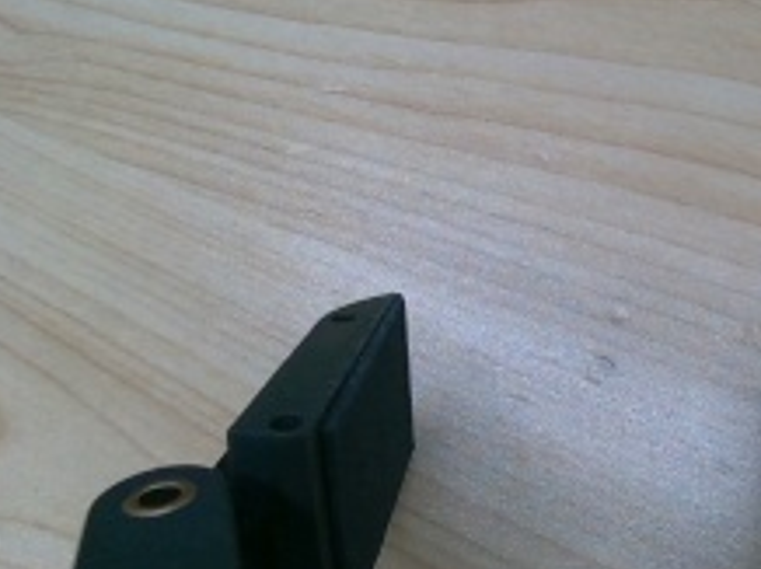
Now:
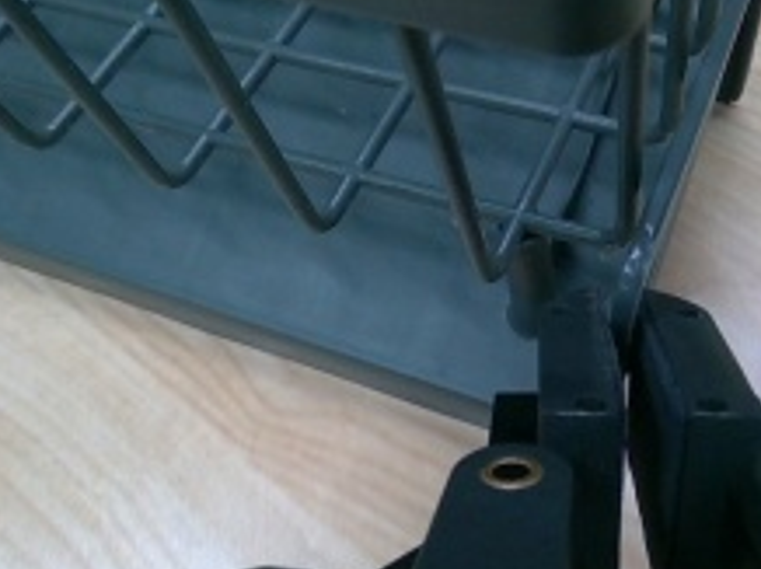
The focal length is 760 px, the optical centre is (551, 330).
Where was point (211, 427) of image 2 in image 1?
out of view
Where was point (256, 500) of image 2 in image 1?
out of view
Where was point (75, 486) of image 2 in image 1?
out of view
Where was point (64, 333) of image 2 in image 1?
out of view
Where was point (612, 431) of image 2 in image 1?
on the gripper
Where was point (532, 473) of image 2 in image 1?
on the gripper
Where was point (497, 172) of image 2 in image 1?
out of view
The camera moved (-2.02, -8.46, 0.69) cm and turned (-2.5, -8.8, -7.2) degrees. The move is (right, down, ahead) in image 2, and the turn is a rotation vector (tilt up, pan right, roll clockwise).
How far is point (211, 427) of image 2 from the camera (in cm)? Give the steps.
In image 1: out of view, so can't triangulate
Estimated depth ≈ 14.8 cm
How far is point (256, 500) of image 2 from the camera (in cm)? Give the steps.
In image 1: out of view, so can't triangulate
Estimated depth ≈ 14.1 cm
